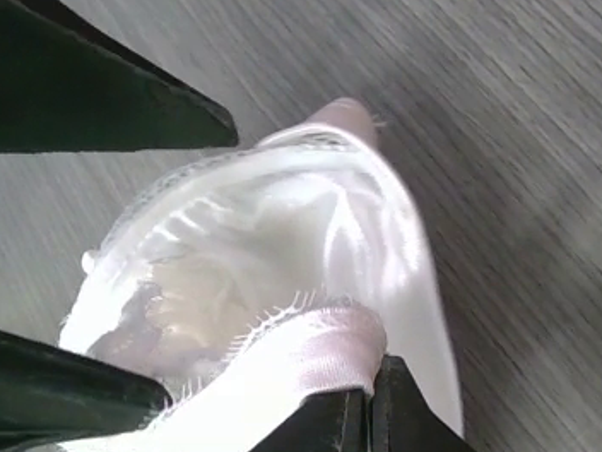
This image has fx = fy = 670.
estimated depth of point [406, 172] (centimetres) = 20.5
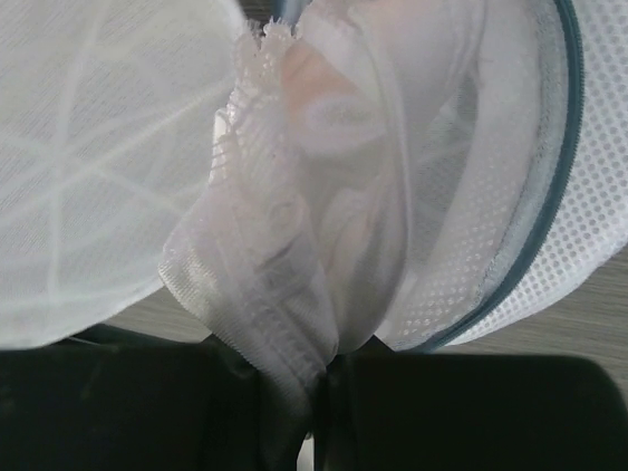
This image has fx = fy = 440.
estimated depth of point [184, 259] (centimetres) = 8.5
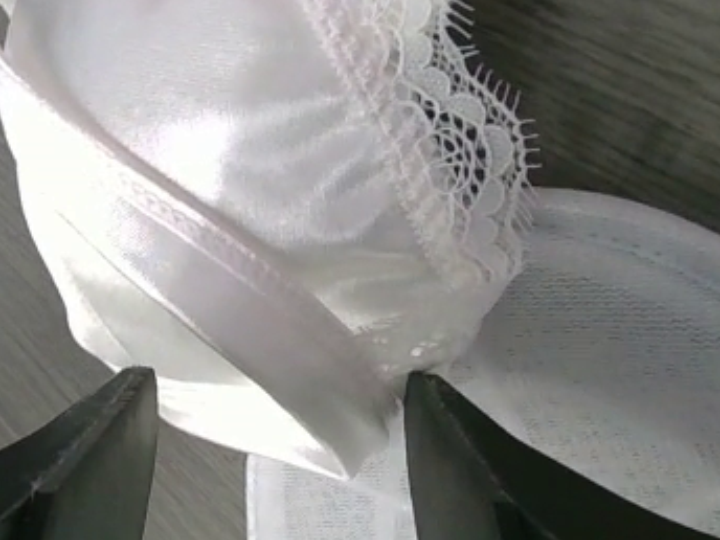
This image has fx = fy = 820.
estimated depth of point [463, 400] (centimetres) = 12.7
